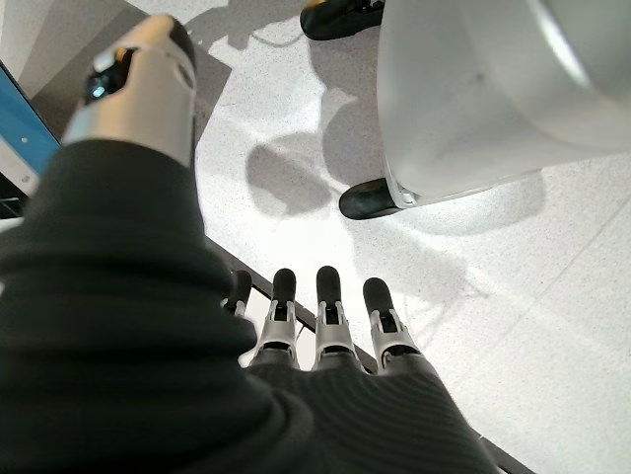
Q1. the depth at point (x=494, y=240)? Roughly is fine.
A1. Somewhere near 54 centimetres.

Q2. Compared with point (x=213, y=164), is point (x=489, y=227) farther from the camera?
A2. No.

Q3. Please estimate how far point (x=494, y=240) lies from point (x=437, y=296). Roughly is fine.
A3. roughly 14 centimetres

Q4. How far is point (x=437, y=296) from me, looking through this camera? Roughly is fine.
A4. It's about 57 centimetres away.

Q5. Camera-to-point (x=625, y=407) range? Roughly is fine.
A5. It's roughly 52 centimetres from the lens.

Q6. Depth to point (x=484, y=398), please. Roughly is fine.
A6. The camera is 56 centimetres from point (x=484, y=398).

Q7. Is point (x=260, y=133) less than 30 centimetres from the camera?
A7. No.

